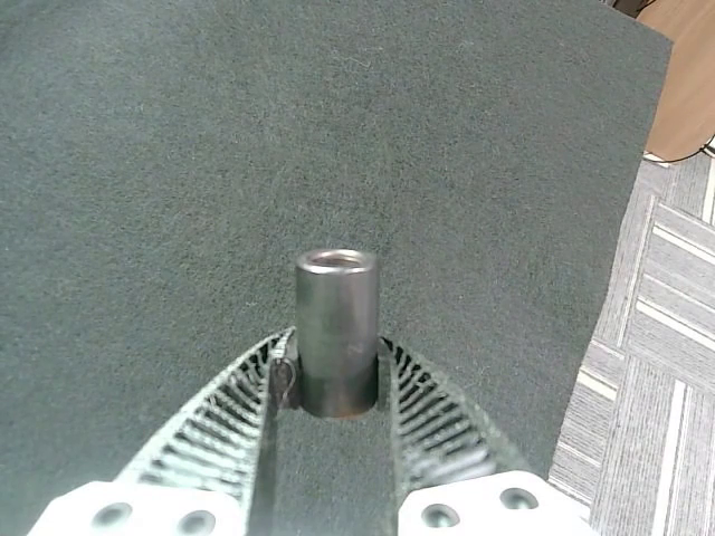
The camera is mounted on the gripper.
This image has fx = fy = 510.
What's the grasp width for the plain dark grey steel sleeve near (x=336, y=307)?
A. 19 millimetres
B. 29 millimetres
A.
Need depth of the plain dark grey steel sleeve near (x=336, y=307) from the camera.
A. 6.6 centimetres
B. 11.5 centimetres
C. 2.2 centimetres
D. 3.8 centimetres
B.
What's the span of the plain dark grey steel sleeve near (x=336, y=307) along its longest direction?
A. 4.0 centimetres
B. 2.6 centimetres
A.
